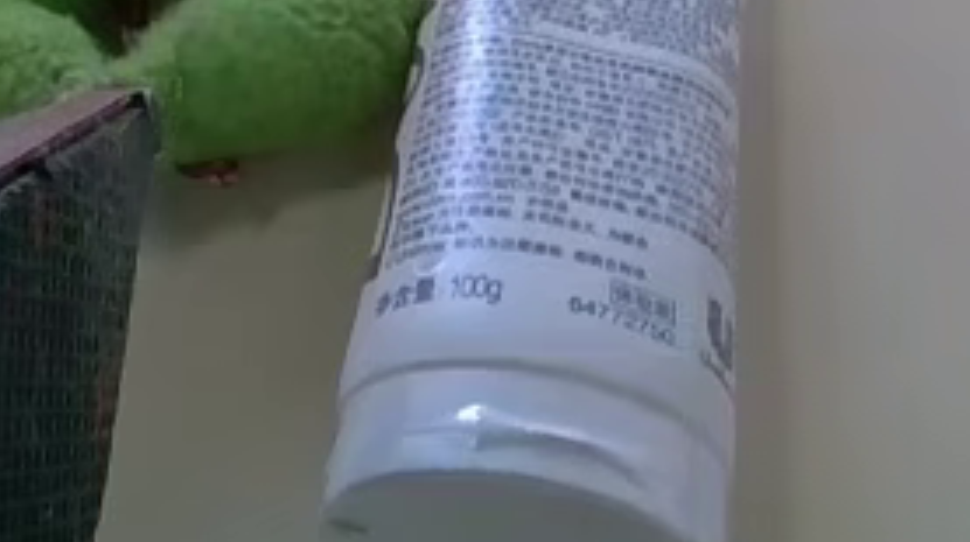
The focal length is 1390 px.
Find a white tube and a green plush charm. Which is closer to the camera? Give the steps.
White tube: pixel (537, 389), depth ≈ 13.2 cm
Green plush charm: pixel (264, 8), depth ≈ 17.3 cm
Depths: 13.2 < 17.3
Closer to the camera: white tube
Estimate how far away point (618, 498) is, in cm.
12.7
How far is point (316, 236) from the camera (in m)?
0.188
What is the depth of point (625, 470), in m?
0.129
